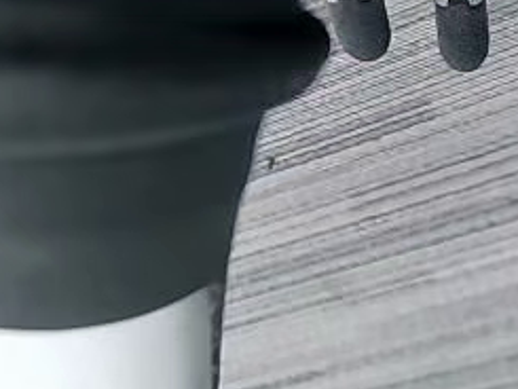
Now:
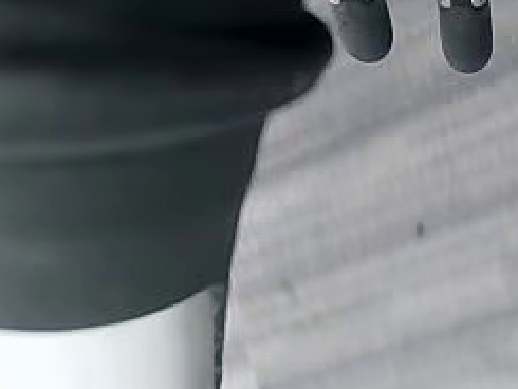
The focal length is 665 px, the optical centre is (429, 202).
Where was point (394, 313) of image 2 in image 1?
[247, 247]
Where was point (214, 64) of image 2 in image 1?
on the gripper
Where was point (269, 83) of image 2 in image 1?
on the gripper
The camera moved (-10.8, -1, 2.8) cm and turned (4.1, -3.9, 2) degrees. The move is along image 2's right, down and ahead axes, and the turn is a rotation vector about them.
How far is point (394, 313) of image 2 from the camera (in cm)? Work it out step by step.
Same point in image 1: (247, 247)
Lens distortion: small
Without the rotation = (247, 247) rotated by (-4.1, 3.9, -2) degrees = (296, 300)
Disparity in x = 296 − 394 = -98 px
Pixels from centre = 296 − 429 = -133 px
Depth = (focal length × move right − pixels from centre × move ahead) / disparity = (665 × (-10.8) − (-133) × 2.8) / (-98) = (-7182 − (-372.4)) / (-98) = -6809.6 / (-98) = 69.5 cm
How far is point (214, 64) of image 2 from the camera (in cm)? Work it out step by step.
Same point in image 1: it moves with the camera, so can't triangulate
Depth ≈ 6.5 cm
